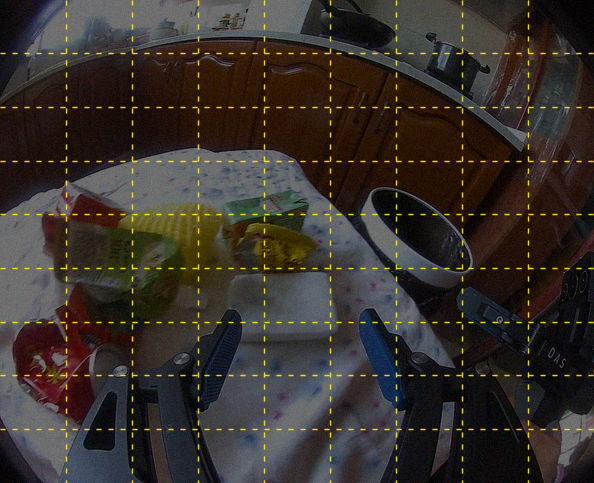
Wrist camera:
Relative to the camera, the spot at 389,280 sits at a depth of 247 mm.
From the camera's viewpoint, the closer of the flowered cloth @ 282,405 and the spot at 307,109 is the flowered cloth @ 282,405.
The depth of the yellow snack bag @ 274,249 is 185 mm.
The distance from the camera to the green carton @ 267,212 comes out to 207 mm.
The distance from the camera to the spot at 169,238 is 158 mm.
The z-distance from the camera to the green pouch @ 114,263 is 128 mm.
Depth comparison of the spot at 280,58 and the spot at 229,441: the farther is the spot at 280,58.
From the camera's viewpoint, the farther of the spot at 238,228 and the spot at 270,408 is the spot at 238,228.
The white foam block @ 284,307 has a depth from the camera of 167 mm.
